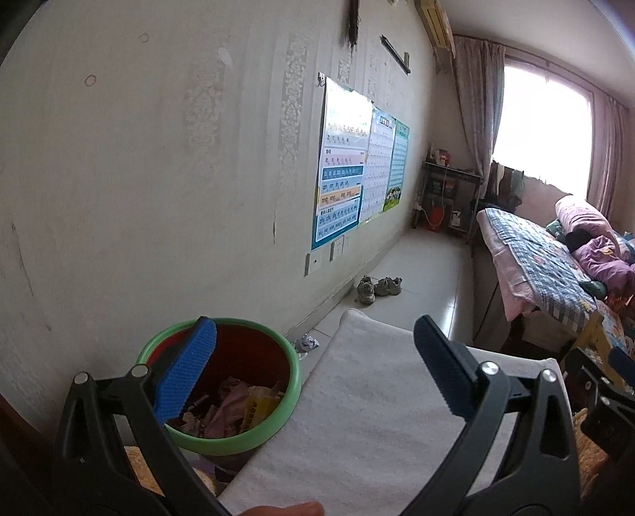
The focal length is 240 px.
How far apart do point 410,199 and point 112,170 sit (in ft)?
7.16

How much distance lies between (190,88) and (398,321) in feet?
3.93

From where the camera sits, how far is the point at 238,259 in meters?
0.57

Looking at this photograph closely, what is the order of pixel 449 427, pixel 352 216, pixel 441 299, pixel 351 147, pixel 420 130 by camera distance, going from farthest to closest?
1. pixel 420 130
2. pixel 441 299
3. pixel 352 216
4. pixel 351 147
5. pixel 449 427

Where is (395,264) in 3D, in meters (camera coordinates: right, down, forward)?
(0.565, 0.101, 1.659)

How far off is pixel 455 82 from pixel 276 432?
3.15 m

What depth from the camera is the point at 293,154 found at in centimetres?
61.8

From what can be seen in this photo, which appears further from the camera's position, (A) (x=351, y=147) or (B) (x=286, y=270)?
(A) (x=351, y=147)

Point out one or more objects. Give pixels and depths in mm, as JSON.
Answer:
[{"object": "pale papered wall", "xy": [158, 178], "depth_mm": 341}, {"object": "bin", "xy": [222, 383], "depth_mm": 380}]

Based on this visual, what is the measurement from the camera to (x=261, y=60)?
40.9cm

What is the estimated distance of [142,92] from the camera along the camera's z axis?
0.25m

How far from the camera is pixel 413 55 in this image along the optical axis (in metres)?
1.23

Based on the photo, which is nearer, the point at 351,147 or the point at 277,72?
the point at 277,72

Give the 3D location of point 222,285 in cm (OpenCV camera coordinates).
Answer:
(-22.2, 8.3, 54.9)

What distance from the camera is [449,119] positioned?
2149 millimetres

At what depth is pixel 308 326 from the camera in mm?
1013

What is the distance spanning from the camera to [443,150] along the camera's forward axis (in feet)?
7.62

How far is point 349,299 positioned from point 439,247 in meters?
1.27
